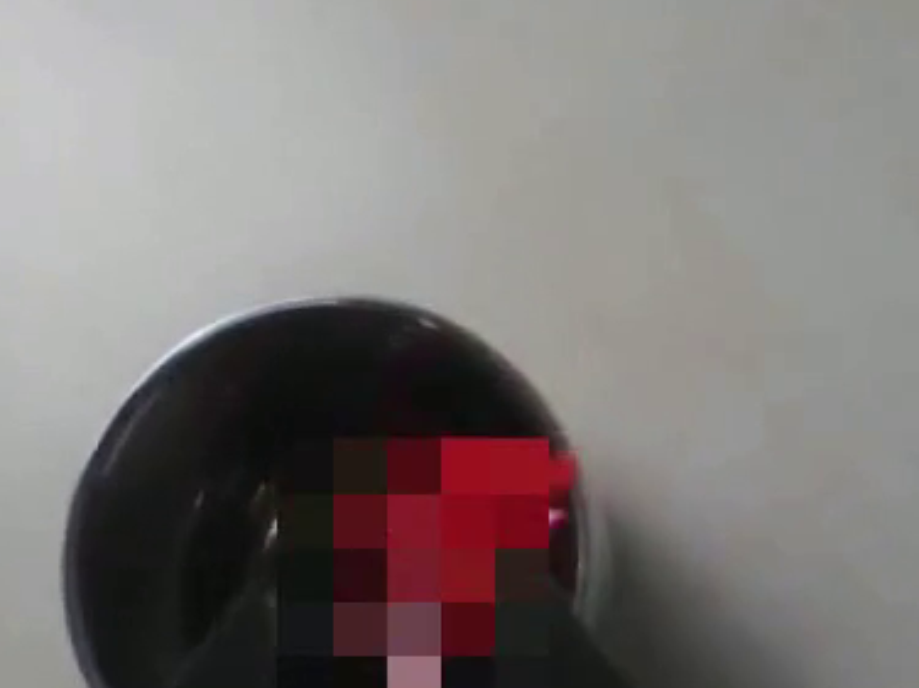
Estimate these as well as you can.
**Question:** How far apart are the fingertips and the cup located at (126, 522)?
**Answer:** 0.061 metres

